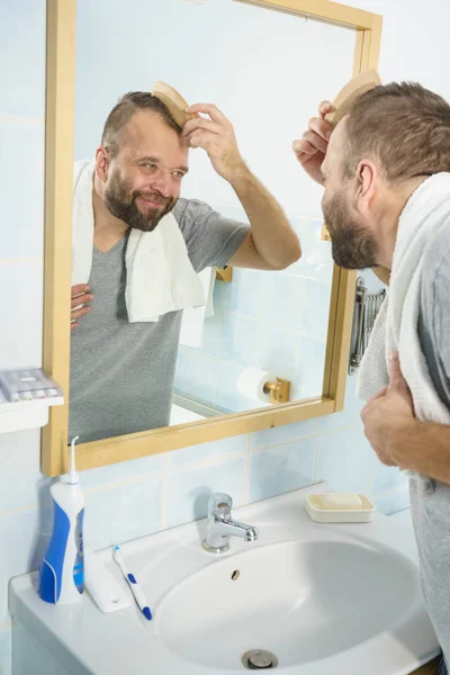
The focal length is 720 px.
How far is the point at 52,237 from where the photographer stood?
1.08 meters

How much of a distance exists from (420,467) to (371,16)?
95 centimetres

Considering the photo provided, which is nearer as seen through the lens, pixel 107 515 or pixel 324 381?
pixel 107 515

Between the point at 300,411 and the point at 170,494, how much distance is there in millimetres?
340

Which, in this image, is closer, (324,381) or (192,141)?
(192,141)

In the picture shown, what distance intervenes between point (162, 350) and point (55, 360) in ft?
0.74

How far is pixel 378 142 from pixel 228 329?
0.46 metres

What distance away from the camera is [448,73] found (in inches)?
67.4

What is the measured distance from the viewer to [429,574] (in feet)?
3.52

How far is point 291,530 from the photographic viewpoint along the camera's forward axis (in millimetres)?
1461

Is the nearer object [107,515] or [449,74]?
[107,515]

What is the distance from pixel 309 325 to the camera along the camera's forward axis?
155 cm

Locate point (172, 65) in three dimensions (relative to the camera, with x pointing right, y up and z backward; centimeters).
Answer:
(-9, 45, -119)

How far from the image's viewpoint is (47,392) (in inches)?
41.3

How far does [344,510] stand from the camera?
58.8 inches

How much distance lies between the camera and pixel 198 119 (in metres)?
1.24

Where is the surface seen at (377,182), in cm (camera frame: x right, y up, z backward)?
(23, 24, -111)

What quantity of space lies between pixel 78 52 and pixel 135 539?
85 centimetres

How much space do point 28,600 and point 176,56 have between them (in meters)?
0.92

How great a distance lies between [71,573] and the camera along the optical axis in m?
1.14

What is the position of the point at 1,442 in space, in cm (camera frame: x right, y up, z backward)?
(-35, -17, -113)

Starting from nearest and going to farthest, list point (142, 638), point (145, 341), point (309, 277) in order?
point (142, 638), point (145, 341), point (309, 277)

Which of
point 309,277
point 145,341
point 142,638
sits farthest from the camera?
point 309,277
